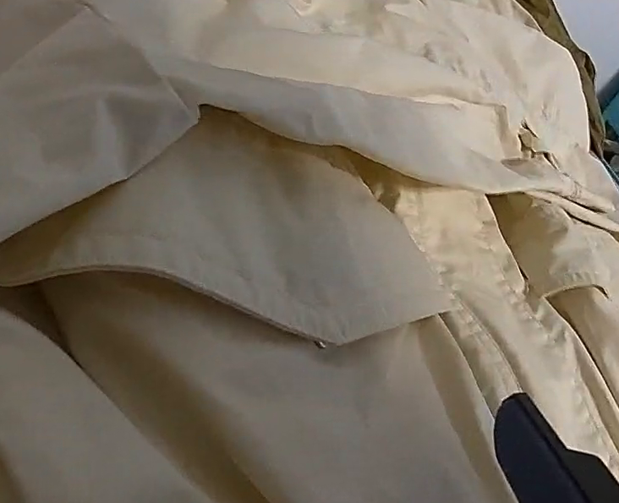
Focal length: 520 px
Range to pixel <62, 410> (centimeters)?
That's 8 cm.
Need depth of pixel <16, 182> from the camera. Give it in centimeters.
Its depth is about 8 cm.
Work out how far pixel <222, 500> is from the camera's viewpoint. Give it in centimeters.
8 cm.
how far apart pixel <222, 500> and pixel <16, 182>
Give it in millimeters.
Somewhere around 68 mm.
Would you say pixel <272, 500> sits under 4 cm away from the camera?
no
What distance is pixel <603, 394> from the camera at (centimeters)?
Estimated at 20 cm.
